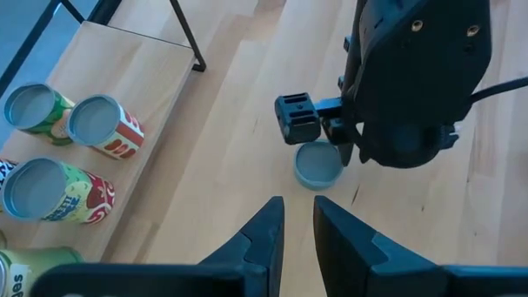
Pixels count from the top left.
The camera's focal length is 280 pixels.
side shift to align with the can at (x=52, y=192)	left by 228 millimetres
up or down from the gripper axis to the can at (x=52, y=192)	down
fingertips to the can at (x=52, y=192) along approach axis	152 millimetres
